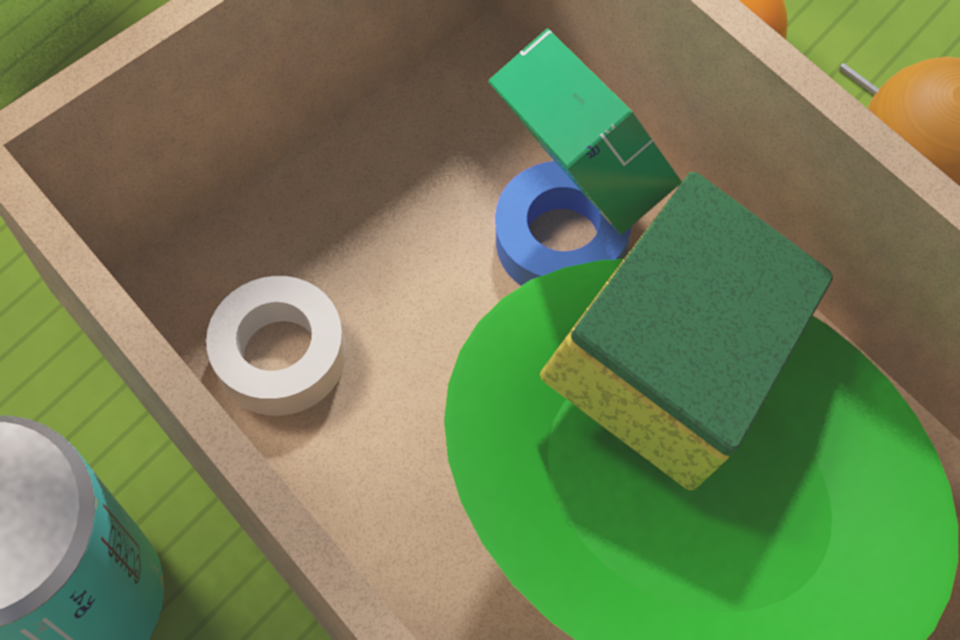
* **the sponge located at column 690, row 332 z distance from camera (mm):** 478
* **distance camera to the box located at column 586, row 131 (mm):** 500
* **closest to lens, the point at column 43, row 566 or the point at column 745, row 119:** point at column 43, row 566
* **Euclidean the box located at column 586, row 131–the sponge located at column 690, row 332 (mm):** 83
* **Euclidean the plate located at column 721, row 550–the point at column 441, row 627 (mm):** 123
